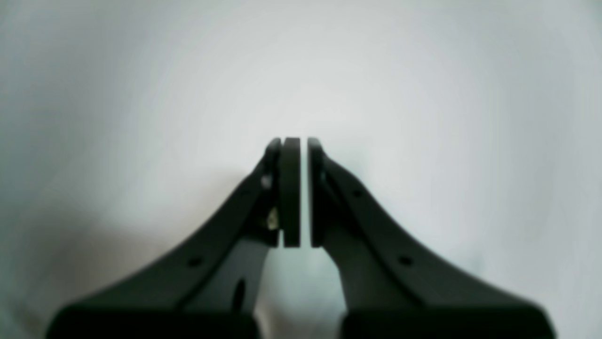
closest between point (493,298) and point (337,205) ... point (493,298)
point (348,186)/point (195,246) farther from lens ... point (348,186)
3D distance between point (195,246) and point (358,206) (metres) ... 0.045
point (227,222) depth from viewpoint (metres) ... 0.071
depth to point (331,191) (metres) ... 0.088
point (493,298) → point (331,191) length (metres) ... 0.050
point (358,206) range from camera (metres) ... 0.076
